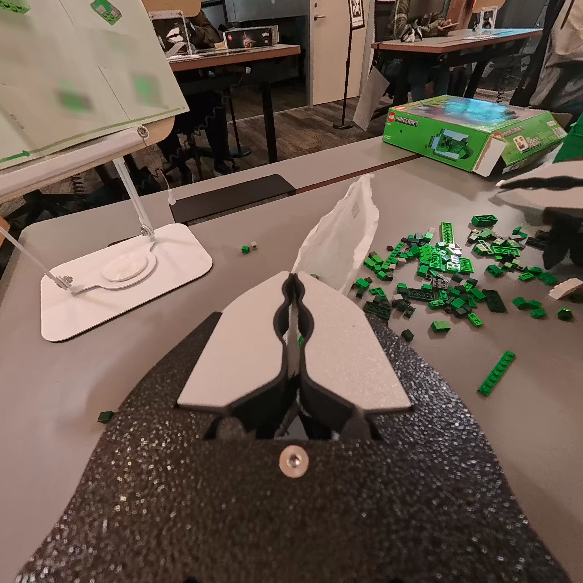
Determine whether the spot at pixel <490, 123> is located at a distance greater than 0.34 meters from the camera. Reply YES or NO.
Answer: YES
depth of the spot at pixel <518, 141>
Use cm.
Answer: 48.9 centimeters
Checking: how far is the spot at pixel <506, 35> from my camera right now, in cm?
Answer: 198.4 centimeters
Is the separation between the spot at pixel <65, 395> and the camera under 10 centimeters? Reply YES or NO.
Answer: NO
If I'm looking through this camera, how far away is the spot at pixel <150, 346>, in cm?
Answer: 28.9 centimeters
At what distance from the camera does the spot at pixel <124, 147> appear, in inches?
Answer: 11.1 inches
